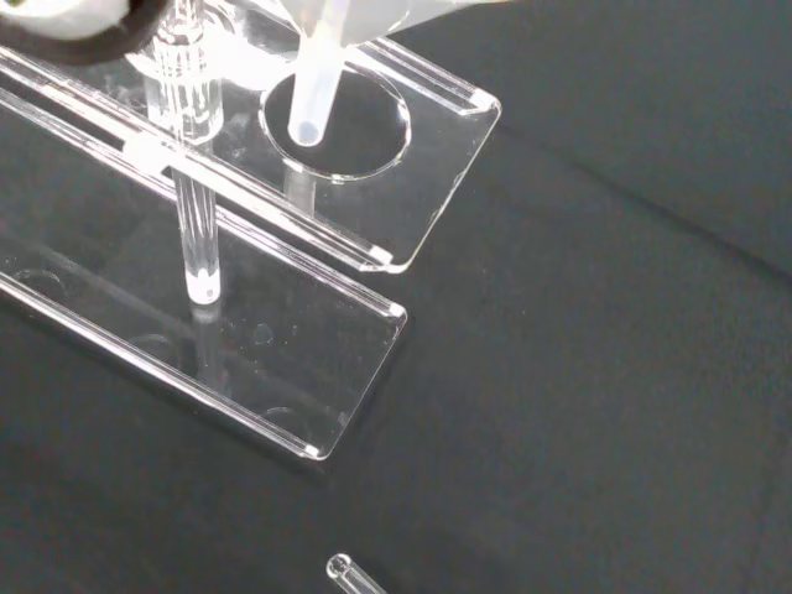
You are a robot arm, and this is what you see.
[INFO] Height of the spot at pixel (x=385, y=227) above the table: 18.2 centimeters
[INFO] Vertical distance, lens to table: 37.1 centimeters
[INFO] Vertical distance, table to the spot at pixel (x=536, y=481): 0.0 centimeters
